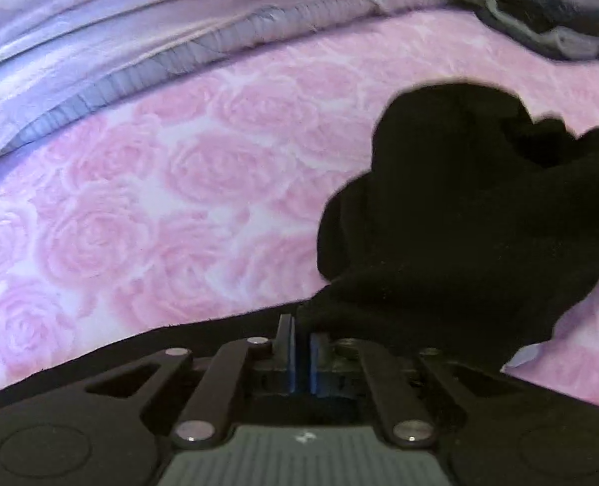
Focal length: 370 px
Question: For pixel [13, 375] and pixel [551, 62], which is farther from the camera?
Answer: As for pixel [13, 375] and pixel [551, 62], the farther away is pixel [551, 62].

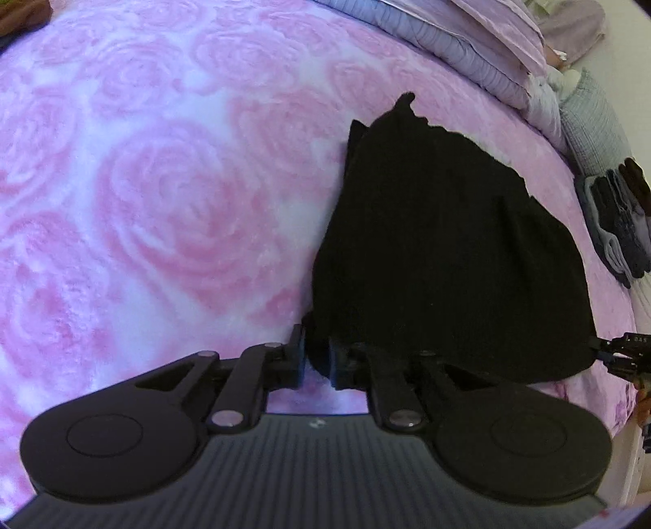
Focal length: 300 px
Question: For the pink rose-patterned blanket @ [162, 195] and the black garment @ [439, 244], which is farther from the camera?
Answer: As for the pink rose-patterned blanket @ [162, 195] and the black garment @ [439, 244], the farther away is the black garment.

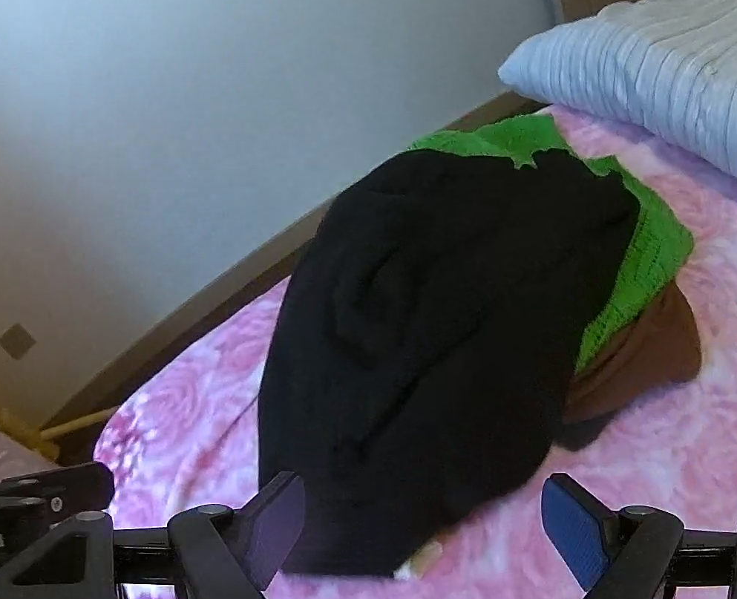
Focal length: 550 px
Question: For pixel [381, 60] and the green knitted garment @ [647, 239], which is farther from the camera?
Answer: As for pixel [381, 60] and the green knitted garment @ [647, 239], the farther away is pixel [381, 60].

